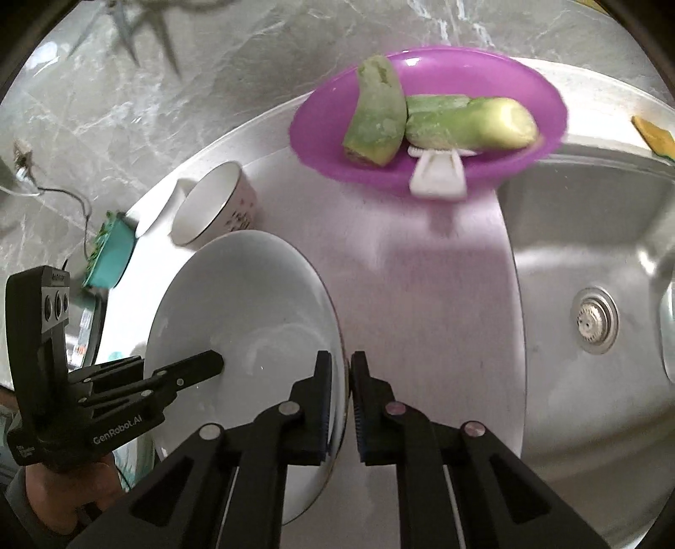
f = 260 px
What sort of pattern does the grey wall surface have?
Marble-like veining
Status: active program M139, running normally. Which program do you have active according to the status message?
The active program is M139.
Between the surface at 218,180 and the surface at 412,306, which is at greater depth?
the surface at 218,180
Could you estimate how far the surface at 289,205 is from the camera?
about 27.4 centimetres
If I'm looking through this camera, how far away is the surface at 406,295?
about 18.1 centimetres
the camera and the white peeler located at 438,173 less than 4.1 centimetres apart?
no
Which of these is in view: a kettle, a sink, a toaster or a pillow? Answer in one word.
Sink
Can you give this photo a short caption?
Grippers handling a bowl beside a sink
